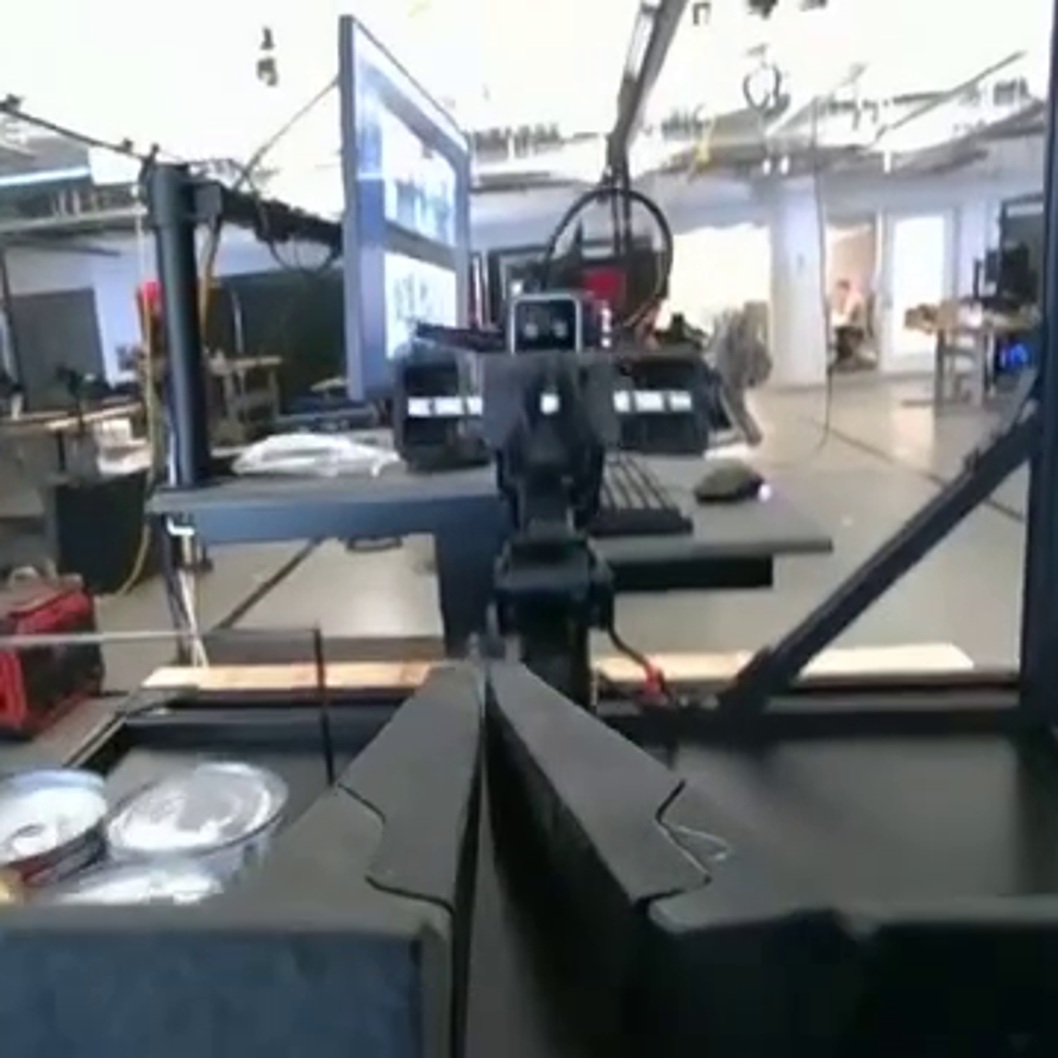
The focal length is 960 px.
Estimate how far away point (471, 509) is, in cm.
111.5
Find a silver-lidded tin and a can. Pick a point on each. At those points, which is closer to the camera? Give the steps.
Silver-lidded tin: pixel (154, 880), depth ~ 39.4 cm
Can: pixel (22, 827), depth ~ 45.5 cm
Comparison: 39.4 < 45.5
Answer: silver-lidded tin
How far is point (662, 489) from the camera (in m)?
1.371
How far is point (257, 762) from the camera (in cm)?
77.7
